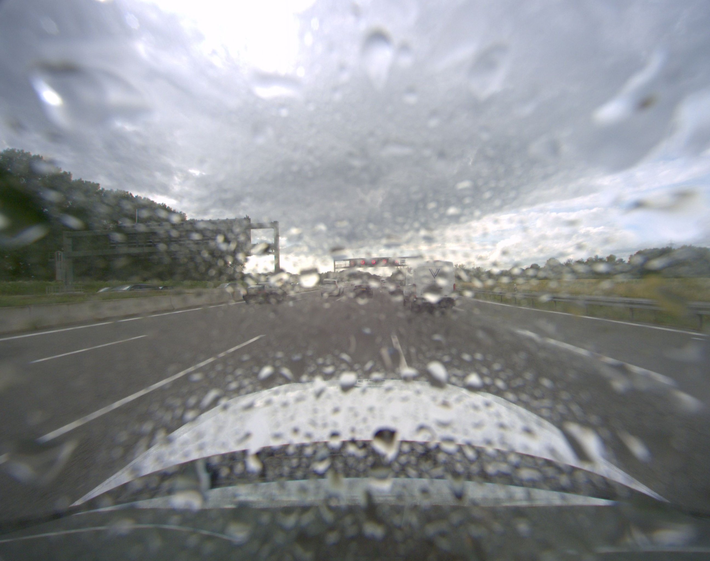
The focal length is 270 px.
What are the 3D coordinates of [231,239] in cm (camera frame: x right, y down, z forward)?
(-1902, -573, 3939)

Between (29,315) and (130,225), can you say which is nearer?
(29,315)

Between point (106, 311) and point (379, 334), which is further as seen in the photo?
point (106, 311)

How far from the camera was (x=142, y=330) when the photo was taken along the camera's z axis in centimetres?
875

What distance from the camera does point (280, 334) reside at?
772 cm

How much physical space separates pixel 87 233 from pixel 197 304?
3725 centimetres

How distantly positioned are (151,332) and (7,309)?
15.3ft

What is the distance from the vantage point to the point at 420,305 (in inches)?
451

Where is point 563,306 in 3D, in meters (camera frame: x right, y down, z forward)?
(11.05, 1.47, 14.42)

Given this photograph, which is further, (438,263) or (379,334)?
(438,263)

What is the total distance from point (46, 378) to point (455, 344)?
7671mm

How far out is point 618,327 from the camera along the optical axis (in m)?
8.39

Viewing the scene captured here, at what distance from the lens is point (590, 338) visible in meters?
6.81

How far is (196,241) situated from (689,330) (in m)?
46.2

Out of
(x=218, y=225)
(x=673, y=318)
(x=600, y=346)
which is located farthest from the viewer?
(x=218, y=225)

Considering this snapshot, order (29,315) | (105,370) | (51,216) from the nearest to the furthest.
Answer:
(105,370)
(29,315)
(51,216)

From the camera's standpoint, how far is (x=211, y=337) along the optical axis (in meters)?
7.41

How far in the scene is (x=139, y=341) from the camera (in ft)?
23.6

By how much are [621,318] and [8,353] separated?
18865mm

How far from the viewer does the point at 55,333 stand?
332 inches

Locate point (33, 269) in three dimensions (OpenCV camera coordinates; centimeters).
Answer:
(-8209, -237, 6672)

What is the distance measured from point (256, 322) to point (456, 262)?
8.64m

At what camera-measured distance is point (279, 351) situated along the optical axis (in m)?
5.87
